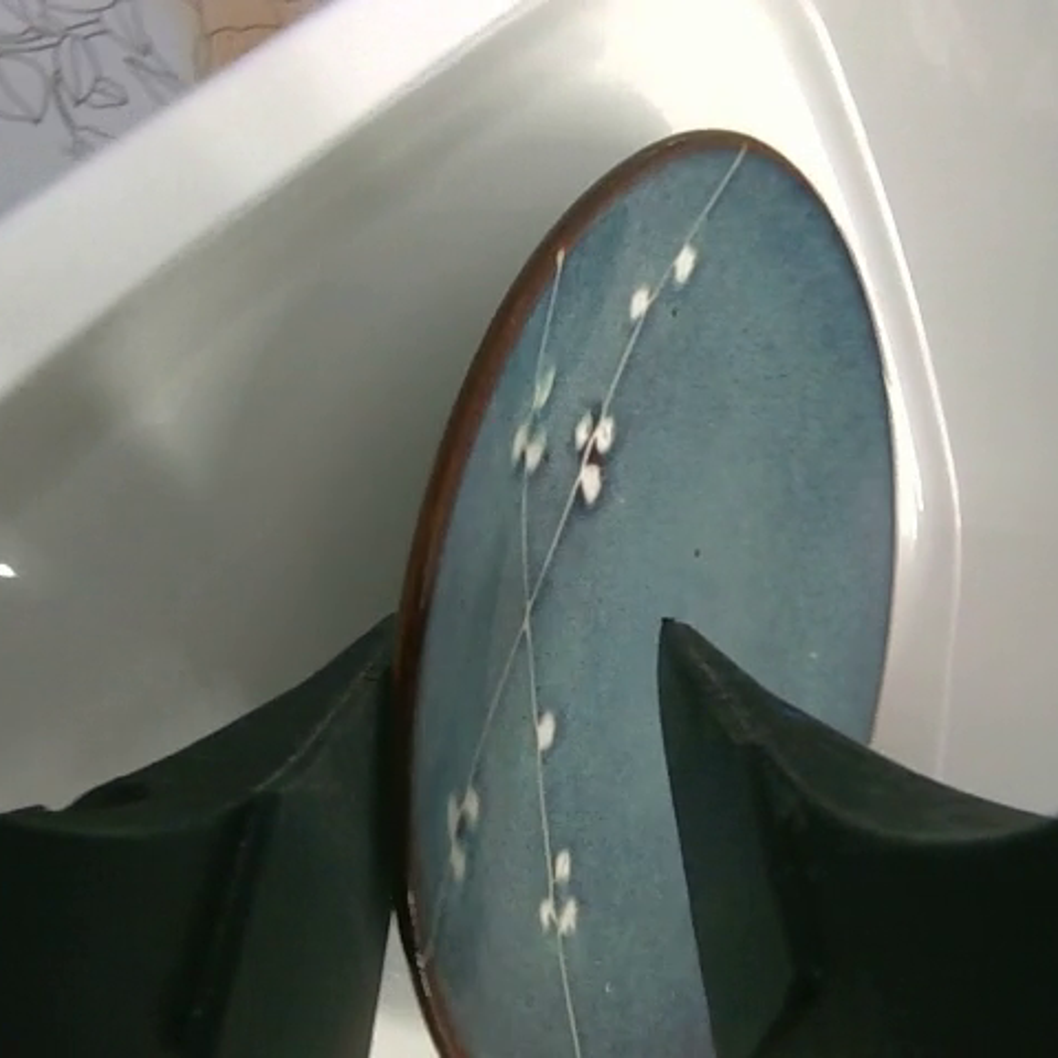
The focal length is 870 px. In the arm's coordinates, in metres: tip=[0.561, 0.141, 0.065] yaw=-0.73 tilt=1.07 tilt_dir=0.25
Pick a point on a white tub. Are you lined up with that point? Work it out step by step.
White tub: at (303, 331)
Spot straight below the gripper: (541, 641)
Gap right in the picture ≈ -0.025 m
Gap up in the picture ≈ 0.054 m
Picture right, in the arm's axes = (cos(yaw), sin(yaw)) = (cos(-0.73), sin(-0.73)) = (0.745, -0.667)
Picture up, in the arm's axes = (-sin(yaw), cos(yaw)) = (0.667, 0.745)
Move = gap right × picture right + gap up × picture up = -0.025 × (0.745, -0.667) + 0.054 × (0.667, 0.745) = (0.017, 0.057) m
Goal = tip + move = (0.561, 0.141) + (0.017, 0.057) = (0.578, 0.198) m
Length of the move = √(0.017² + 0.057²) = 0.059 m
Lined up (within 0.02 m)? 0.059 ≥ 0.02, so no
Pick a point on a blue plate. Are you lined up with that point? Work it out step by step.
Blue plate: at (699, 441)
Spot straight below the gripper: (541, 641)
Gap right in the picture ≈ 0.044 m
Gap up in the picture ≈ 0.037 m
Picture right, in the arm's axes = (cos(yaw), sin(yaw)) = (cos(-0.73), sin(-0.73)) = (0.745, -0.667)
Picture up, in the arm's axes = (-sin(yaw), cos(yaw)) = (0.667, 0.745)
Move = gap right × picture right + gap up × picture up = 0.044 × (0.745, -0.667) + 0.037 × (0.667, 0.745) = (0.057, -0.002) m
Goal = tip + move = (0.561, 0.141) + (0.057, -0.002) = (0.618, 0.139) m
Length of the move = √(0.057² + (-0.002)²) = 0.057 m
Lined up (within 0.02 m)? 0.057 ≥ 0.02, so no
